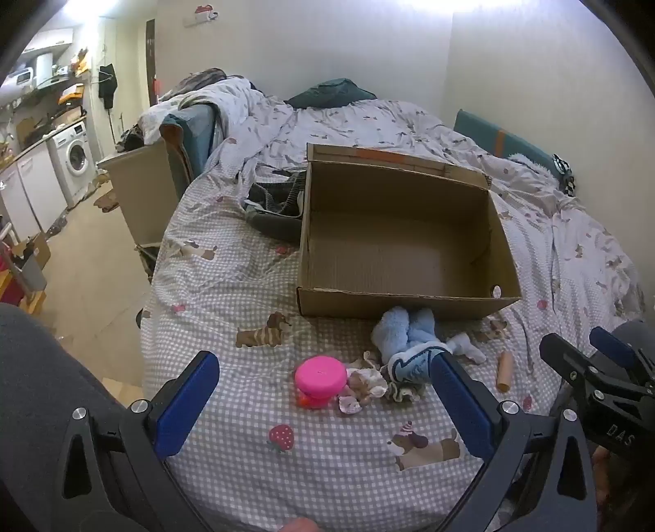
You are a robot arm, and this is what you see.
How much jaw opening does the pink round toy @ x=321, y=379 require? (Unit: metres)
It's about 0.046 m across.

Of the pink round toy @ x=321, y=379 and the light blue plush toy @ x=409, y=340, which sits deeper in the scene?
The light blue plush toy lies farther out.

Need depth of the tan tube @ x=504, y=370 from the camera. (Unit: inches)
Estimated at 9.3 in.

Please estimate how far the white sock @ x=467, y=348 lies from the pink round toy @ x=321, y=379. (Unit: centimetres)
18.5 cm or so.

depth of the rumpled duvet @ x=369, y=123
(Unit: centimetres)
Roughly 110.6 cm.

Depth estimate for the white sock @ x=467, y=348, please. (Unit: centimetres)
I'd estimate 26.3 cm.

